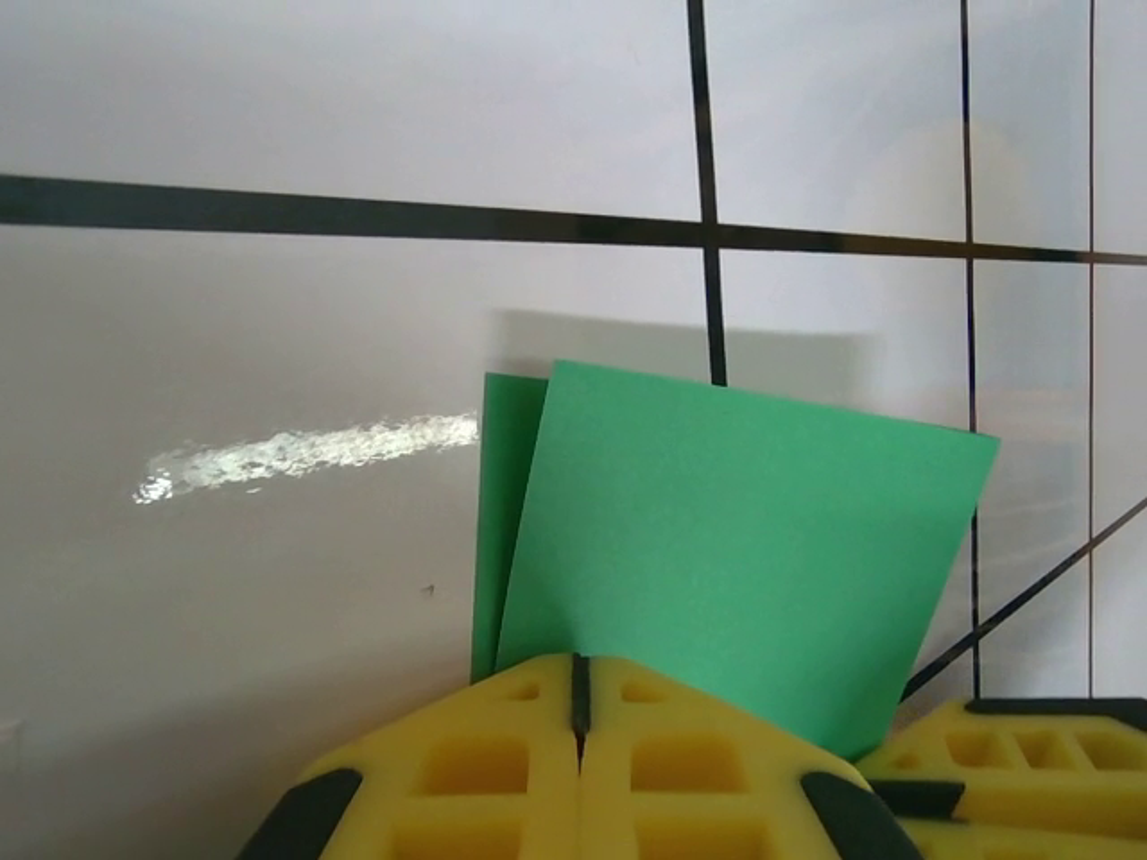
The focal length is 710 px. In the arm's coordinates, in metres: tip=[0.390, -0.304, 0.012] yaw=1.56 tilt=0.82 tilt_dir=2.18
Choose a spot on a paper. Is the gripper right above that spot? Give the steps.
Paper: at (735, 520)
Spot straight below the gripper: (561, 683)
Offset right in the picture ≈ 0.027 m
Offset up in the picture ≈ 0.021 m
Picture right, in the arm's axes = (cos(yaw), sin(yaw)) = (cos(1.56), sin(1.56)) = (0.011, 1.000)
Picture up, in the arm's axes = (-sin(yaw), cos(yaw)) = (-1.000, 0.011)
Move = offset right * picture right + offset up * picture up = 0.027 * (0.011, 1.000) + 0.021 * (-1.000, 0.011) = (-0.021, 0.027) m
Target = tip + move = (0.390, -0.304) + (-0.021, 0.027) = (0.369, -0.277) m
Distance to move = sqrt((-0.021)^2 + 0.027^2) = 0.034 m
Lined up (within 0.02 m)? 0.034 >= 0.02, so no
